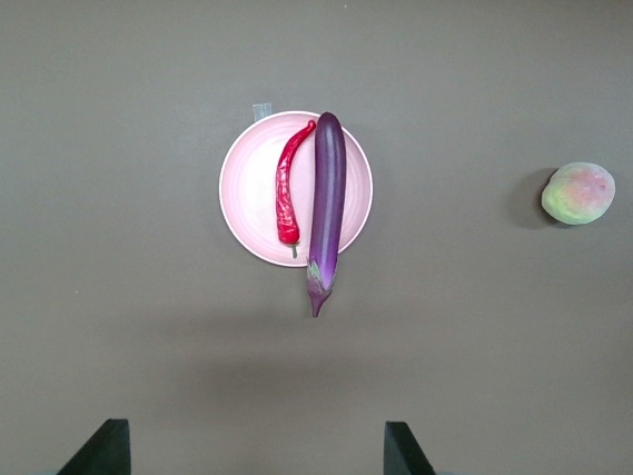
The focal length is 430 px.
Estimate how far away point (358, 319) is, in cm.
59.8
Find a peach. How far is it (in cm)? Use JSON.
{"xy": [579, 195], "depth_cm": 52.6}
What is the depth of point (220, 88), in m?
0.555
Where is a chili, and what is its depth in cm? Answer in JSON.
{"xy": [288, 197], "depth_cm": 55.1}
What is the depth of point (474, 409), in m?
0.616
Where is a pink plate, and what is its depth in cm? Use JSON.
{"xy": [249, 186], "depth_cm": 56.2}
